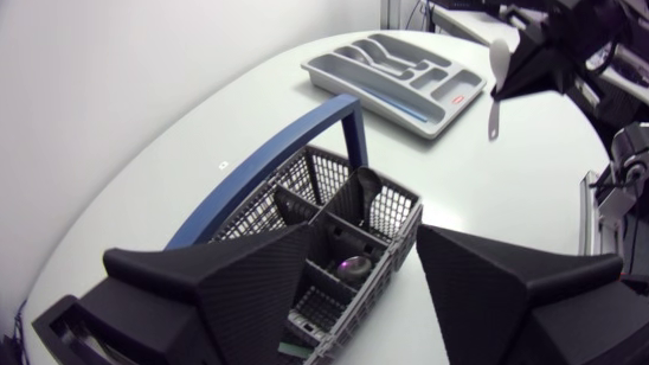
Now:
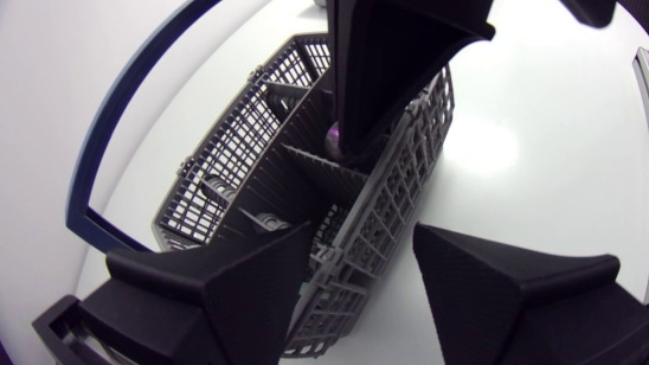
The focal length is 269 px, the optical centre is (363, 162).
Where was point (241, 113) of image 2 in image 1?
[254, 205]
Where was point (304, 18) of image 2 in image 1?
[297, 93]
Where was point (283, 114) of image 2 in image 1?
[284, 211]
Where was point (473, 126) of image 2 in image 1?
hidden
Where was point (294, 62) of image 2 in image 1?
[301, 169]
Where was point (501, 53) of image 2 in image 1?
[464, 172]
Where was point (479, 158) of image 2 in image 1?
hidden
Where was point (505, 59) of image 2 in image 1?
[466, 179]
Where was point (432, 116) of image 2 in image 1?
[401, 245]
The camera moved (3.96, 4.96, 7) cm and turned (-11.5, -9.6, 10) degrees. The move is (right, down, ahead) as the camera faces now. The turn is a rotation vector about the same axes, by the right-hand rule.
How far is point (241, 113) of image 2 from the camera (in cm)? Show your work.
In image 1: (254, 205)
Lens distortion: too large to triangulate
Depth by eye ≈ 21.2 cm
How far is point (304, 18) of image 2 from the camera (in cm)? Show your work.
In image 1: (297, 93)
Lens distortion: too large to triangulate
Depth by eye ≈ 50.7 cm
